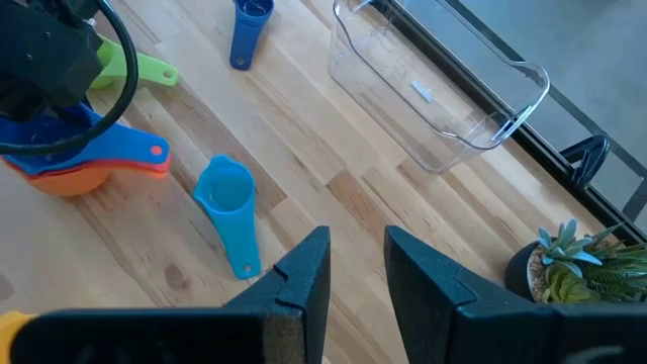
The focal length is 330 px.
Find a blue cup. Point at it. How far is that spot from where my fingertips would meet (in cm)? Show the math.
Where the fingertips would meet: at (361, 239), depth ≈ 10.9 cm
Blue cup: at (223, 192), depth ≈ 38.1 cm
Forward = object depth - fingertip depth = 38.1 - 10.9 = 27.2 cm
Right of the fingertips ≈ -13.3 cm
Down from the fingertips ≈ -0.8 cm
Distance = sqrt(forward^2 + right^2 + down^2) = sqrt(27.2^2 + (-13.3)^2 + (-0.8)^2) = 30.3 cm
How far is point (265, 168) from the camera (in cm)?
41.3
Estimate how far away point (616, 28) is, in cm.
201.5
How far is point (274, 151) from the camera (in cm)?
42.2
